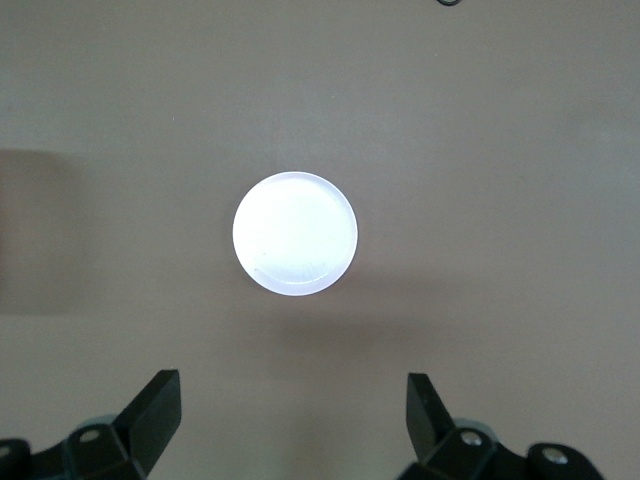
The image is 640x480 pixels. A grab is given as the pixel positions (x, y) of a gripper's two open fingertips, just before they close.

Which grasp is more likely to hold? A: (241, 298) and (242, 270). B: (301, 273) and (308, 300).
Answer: B

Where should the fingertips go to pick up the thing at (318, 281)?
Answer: [[294, 157], [295, 208]]

